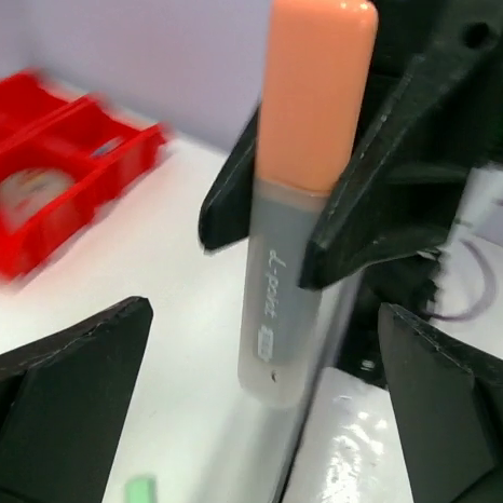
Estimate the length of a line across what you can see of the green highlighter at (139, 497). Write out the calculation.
Physical span ≈ 2.5 cm
Opposite edges: (126, 497), (155, 497)
Apparent span = 155 - 126 = 29 px
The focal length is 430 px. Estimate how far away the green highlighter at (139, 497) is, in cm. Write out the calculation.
Distance from the camera = focal length × physical span / apparent span = 430 × 2.5 / 29 = 37.1 cm
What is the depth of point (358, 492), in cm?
41.4
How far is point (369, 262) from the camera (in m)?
0.123
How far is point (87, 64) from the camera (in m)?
0.810
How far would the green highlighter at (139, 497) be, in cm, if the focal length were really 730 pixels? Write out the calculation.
Distance from the camera = focal length × physical span / apparent span = 730 × 2.5 / 29 = 62.9 cm
